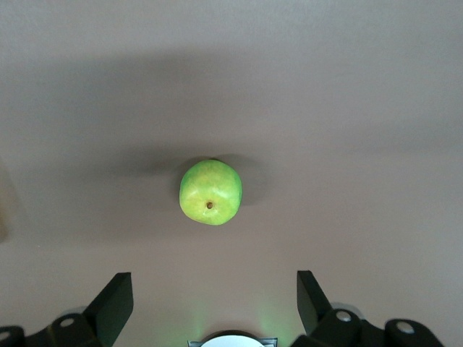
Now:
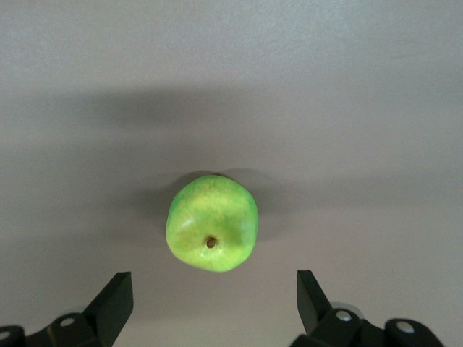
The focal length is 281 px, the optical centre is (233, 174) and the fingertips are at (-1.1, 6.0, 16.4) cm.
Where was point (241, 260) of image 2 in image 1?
[231, 217]
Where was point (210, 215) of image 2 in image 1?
[209, 187]
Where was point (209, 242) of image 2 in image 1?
[208, 205]
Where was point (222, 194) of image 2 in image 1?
[216, 173]
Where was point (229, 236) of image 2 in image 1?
[222, 200]
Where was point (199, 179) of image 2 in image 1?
[200, 163]
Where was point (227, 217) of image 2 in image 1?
[220, 188]
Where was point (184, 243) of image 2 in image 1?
[192, 206]
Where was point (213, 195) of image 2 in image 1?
[210, 174]
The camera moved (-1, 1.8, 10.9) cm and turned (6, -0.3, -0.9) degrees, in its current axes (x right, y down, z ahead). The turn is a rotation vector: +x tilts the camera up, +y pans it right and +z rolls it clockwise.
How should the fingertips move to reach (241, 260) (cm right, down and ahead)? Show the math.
In image 1: (231, 217)
Lens distortion: small, but there's too little parallax to triangulate reliably
Estimated depth ≈ 23.0 cm
Right of the camera = (x - centre x) · depth / focal length = (241 - 233) · 23.0 / 281 = 0.7 cm
Down from the camera = (y - centre y) · depth / focal length = (260 - 174) · 23.0 / 281 = 7.0 cm
Offset = (right, down, depth) - fingertips = (0.7, 7.0, 23.0) - (-1.1, 6.0, 16.4) = (1.8, 1.0, 6.6) cm
Would closing now pinch that exact spot? no
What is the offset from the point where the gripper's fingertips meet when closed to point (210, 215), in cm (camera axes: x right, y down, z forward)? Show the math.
In image 1: (209, 187)
Lens distortion: small
With the camera's turn undone = (209, 187) rotated by (-6, 0.3, 0.9) degrees = (210, 216)
Parallax in y = 216 - 215 = 1 px, too small to triangulate
Estimated depth ≈ 21.1 cm
Right of the camera = (x - centre x) · depth / focal length = (210 - 233) · 21.1 / 281 = -1.7 cm
Down from the camera = (y - centre y) · depth / focal length = (215 - 174) · 21.1 / 281 = 3.1 cm
Offset = (right, down, depth) - fingertips = (-1.7, 3.1, 21.1) - (-1.1, 6.0, 16.4) = (-0.6, -2.9, 4.7) cm
Would closing now pinch that exact spot? no
